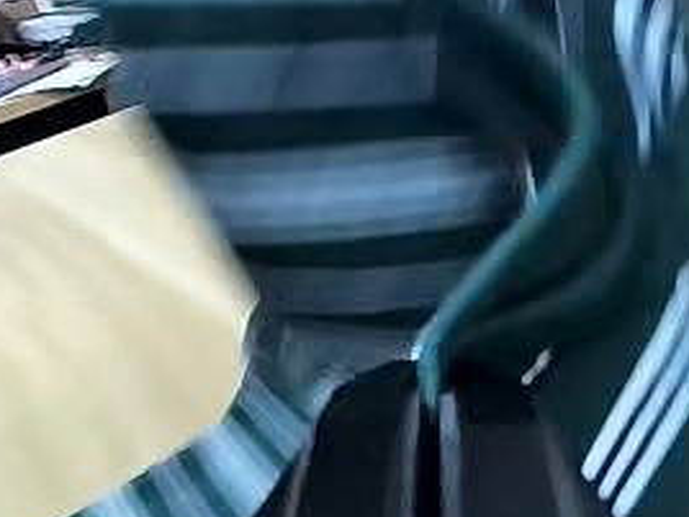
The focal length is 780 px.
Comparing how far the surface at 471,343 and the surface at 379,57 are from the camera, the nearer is the surface at 471,343.
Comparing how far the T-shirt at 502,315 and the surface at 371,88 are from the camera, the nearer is the T-shirt at 502,315.
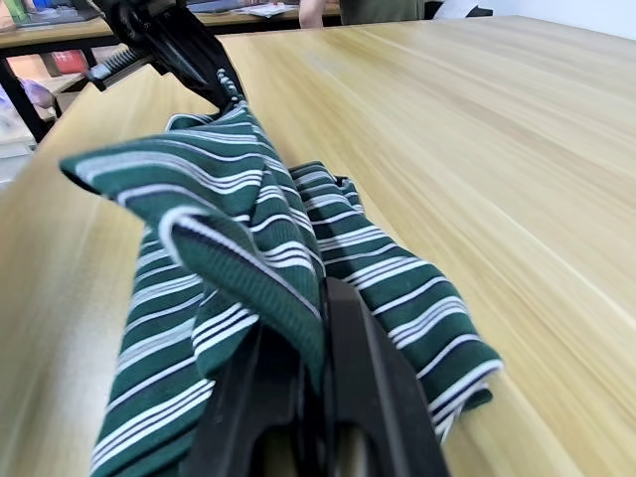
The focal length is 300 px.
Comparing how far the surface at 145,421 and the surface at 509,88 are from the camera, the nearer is the surface at 145,421.
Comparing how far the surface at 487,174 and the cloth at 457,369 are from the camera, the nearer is the cloth at 457,369.
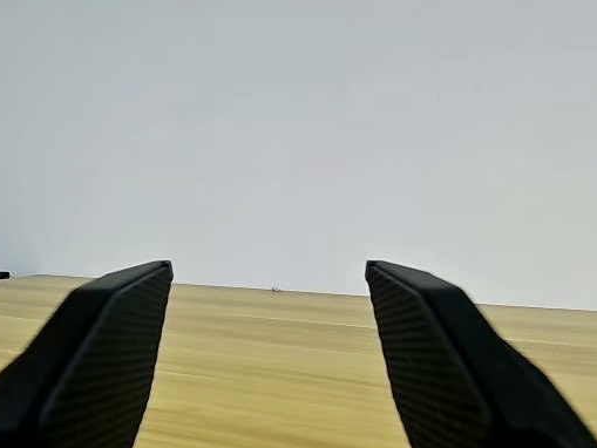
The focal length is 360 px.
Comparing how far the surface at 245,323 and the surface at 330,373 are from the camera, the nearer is the surface at 330,373.
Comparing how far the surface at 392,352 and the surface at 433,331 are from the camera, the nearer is the surface at 433,331.
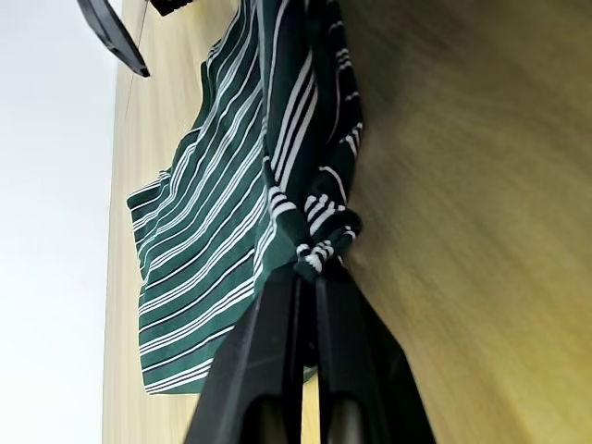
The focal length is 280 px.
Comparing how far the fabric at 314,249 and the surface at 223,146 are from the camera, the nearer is the fabric at 314,249.
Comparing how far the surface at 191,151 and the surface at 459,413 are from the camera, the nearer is the surface at 459,413.
